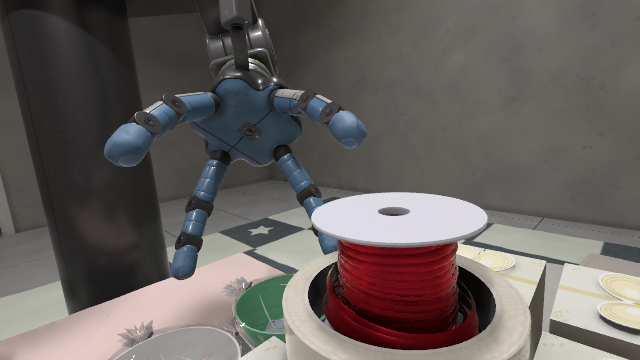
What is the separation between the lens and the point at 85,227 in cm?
49.2

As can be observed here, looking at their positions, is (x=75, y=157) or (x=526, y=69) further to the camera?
(x=526, y=69)

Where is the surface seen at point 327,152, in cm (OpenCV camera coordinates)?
(6.1, -22.4, 253.9)

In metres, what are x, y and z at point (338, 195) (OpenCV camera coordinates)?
(0.137, 0.114, 2.302)

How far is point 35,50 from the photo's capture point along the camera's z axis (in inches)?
17.44

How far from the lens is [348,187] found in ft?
8.00

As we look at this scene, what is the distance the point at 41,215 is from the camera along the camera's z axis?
198.1cm

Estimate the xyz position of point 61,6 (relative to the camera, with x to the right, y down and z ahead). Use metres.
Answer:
(-0.368, -0.247, 0.444)

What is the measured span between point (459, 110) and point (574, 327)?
178.4 cm

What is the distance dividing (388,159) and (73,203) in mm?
1860

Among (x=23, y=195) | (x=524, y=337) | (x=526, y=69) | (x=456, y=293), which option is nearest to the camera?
(x=524, y=337)

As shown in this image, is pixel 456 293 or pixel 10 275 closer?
pixel 456 293

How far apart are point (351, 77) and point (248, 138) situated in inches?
82.14

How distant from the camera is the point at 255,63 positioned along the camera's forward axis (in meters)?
0.32

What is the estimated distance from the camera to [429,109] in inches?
73.23

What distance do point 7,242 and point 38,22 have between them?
195.5 cm

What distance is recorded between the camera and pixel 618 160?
51.54 inches

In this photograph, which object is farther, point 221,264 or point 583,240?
point 583,240

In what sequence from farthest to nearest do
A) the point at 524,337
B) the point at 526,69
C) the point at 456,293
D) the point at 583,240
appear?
the point at 526,69 → the point at 583,240 → the point at 456,293 → the point at 524,337

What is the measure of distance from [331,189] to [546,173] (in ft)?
4.71

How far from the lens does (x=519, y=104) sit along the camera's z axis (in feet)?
5.01

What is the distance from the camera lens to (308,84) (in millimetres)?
2561

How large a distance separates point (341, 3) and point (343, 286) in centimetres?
242.6
